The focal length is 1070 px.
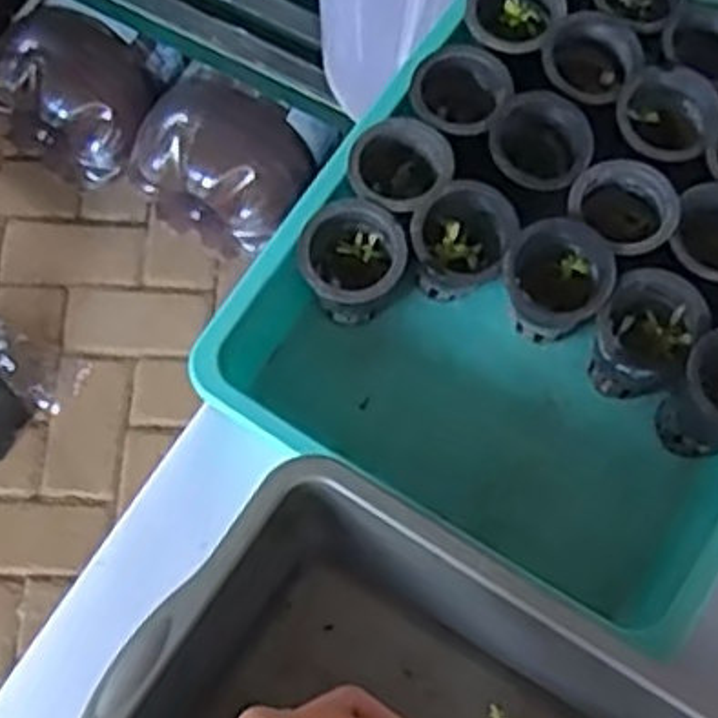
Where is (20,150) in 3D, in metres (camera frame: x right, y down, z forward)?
(-0.481, -0.296, 1.512)

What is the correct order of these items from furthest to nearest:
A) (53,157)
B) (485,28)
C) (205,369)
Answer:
(53,157) > (485,28) > (205,369)

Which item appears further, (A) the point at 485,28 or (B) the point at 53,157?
(B) the point at 53,157

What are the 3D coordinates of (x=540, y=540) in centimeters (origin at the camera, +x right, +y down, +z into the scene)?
(9.2, 9.2, 54.5)

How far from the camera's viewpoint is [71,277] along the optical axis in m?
1.51

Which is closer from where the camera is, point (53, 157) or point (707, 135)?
point (707, 135)

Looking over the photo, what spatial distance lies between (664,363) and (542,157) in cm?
12.7

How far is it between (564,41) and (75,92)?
37.13 inches

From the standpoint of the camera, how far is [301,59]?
1.18 metres

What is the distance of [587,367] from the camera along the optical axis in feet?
1.86

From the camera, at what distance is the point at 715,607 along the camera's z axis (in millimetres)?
547

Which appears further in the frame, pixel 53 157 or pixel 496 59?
pixel 53 157

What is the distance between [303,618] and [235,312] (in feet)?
0.50

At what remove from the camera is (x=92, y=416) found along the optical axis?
143.8 centimetres

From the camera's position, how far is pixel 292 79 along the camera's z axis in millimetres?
1187

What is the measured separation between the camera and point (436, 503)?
1.813ft

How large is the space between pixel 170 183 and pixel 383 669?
3.163 ft

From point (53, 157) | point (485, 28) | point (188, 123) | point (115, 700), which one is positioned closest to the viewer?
point (115, 700)

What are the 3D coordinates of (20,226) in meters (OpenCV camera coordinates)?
(-0.485, -0.189, 1.523)

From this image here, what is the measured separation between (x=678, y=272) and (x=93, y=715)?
0.34 metres

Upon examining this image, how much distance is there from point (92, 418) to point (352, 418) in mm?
947

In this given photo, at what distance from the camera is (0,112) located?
1412mm

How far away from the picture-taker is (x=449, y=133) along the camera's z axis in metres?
0.54
